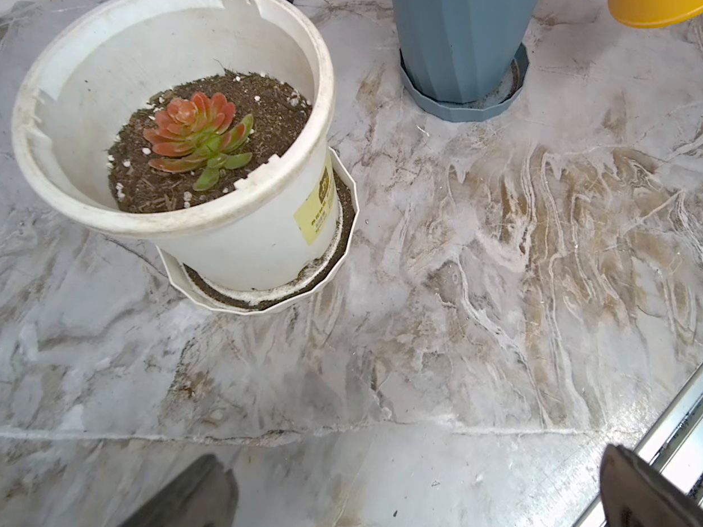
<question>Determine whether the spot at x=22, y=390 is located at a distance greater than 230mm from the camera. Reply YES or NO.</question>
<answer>YES</answer>
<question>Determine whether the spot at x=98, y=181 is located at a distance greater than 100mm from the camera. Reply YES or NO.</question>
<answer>YES</answer>
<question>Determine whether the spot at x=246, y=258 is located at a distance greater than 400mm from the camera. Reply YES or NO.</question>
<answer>NO</answer>
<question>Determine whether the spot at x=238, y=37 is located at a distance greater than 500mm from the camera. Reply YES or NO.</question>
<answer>NO</answer>
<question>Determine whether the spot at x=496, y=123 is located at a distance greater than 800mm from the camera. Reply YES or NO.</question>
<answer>NO</answer>
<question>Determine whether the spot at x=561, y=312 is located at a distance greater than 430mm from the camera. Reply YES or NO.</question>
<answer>NO</answer>
